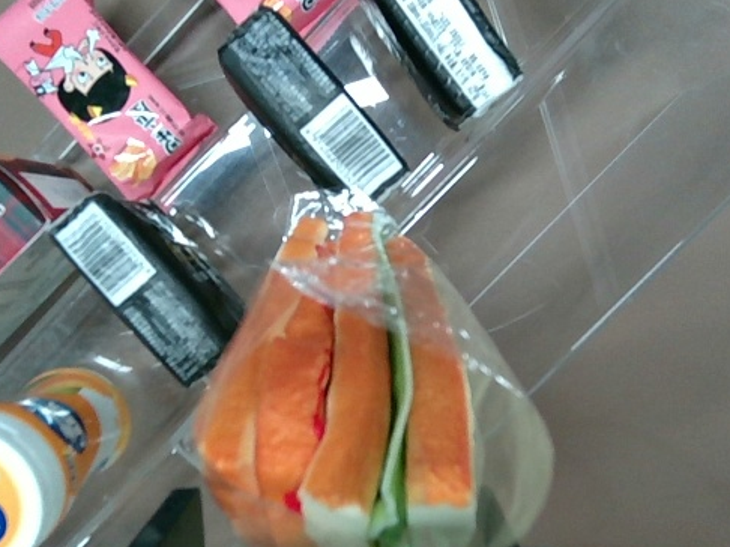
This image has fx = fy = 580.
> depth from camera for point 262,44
7.7 inches
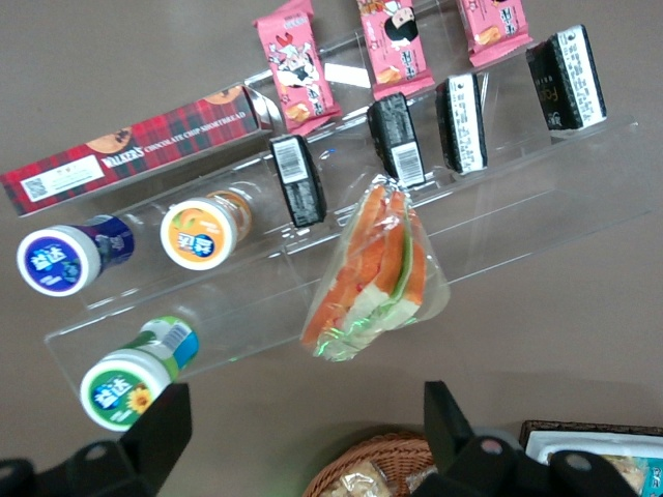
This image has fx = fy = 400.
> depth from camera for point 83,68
17.2 inches
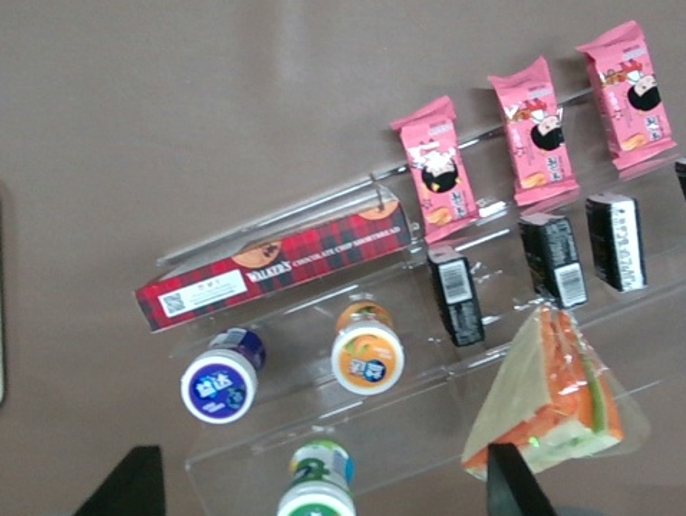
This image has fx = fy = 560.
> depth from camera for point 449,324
17.5 inches
